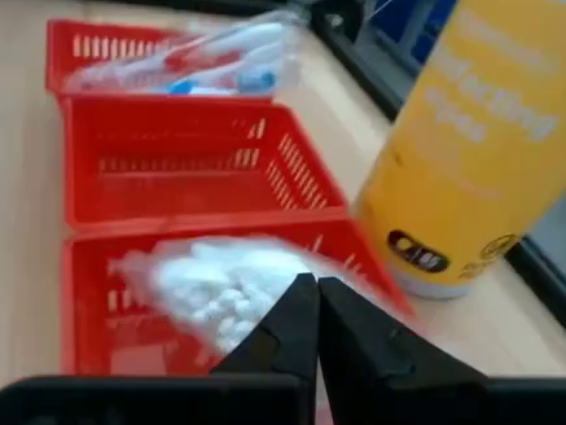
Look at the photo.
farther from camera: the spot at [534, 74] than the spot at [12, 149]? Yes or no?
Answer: No.
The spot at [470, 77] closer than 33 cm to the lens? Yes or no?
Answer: Yes.
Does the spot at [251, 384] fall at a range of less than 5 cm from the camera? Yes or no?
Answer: Yes.
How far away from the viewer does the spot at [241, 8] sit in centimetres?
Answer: About 55.6 cm.
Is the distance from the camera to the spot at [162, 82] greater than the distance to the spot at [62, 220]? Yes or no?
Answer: Yes.
